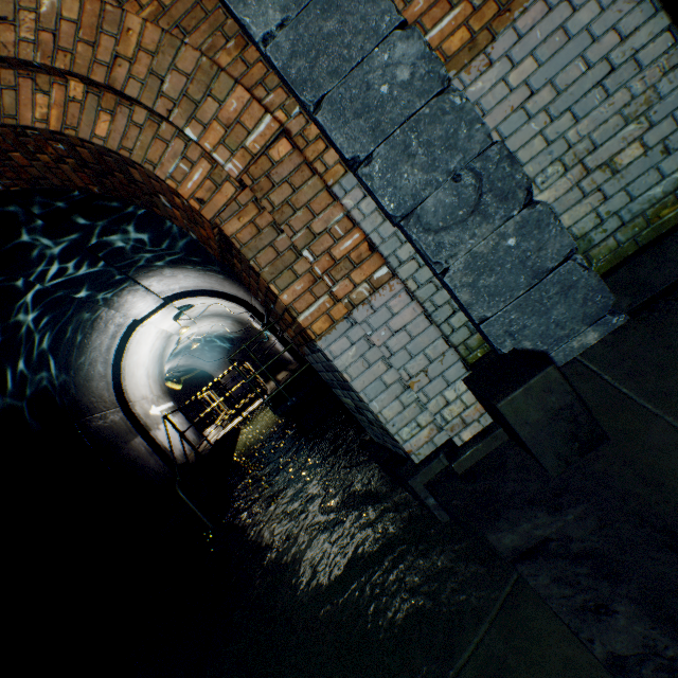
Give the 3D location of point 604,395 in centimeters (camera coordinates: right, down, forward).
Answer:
(139, 30, 177)

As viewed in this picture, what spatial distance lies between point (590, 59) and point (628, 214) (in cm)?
86

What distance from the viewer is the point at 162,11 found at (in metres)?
1.98

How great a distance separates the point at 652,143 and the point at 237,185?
2359 millimetres

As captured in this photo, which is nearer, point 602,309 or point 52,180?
point 602,309

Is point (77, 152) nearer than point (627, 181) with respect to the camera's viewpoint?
No

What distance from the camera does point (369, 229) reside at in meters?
2.12

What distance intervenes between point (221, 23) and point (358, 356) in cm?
214

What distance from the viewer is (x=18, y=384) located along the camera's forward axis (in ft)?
17.7

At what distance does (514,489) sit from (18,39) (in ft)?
11.7

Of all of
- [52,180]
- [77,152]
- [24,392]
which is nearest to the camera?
[77,152]

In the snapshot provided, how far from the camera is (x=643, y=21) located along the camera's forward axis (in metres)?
1.74

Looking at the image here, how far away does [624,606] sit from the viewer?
3.89ft

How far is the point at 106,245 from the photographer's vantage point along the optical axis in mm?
5414

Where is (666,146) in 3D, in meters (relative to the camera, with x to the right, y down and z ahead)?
(1.80, -1.05, 1.86)

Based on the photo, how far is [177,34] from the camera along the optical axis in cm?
200

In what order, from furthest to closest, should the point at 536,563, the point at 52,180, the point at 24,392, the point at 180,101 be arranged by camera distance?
the point at 24,392, the point at 52,180, the point at 180,101, the point at 536,563

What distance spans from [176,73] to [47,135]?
0.94 meters

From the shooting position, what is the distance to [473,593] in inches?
69.7

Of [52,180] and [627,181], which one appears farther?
[52,180]

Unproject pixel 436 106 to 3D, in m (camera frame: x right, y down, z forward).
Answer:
(0.52, -1.24, 1.80)

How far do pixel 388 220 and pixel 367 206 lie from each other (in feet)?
0.52

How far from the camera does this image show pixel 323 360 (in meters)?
2.49
